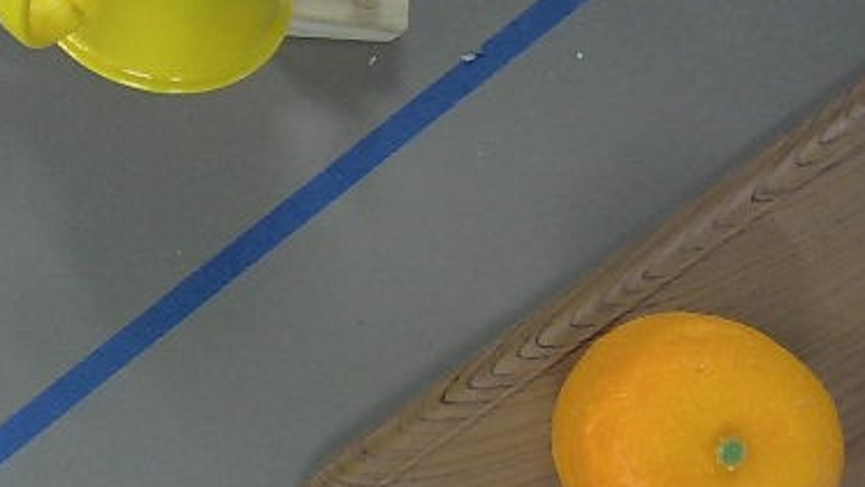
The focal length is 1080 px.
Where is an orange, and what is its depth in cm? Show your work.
Pixel: (701, 446)
Edge pixels: (553, 447), (842, 447)
Size in the image = 842 - 553 = 289 px
True size: about 7.4 cm
Distance from the camera = focal length * true size / size in the image = 1080 * 7.4 / 289 = 27.7 cm
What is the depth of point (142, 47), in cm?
27.9
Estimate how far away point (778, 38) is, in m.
0.349
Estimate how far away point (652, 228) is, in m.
0.345
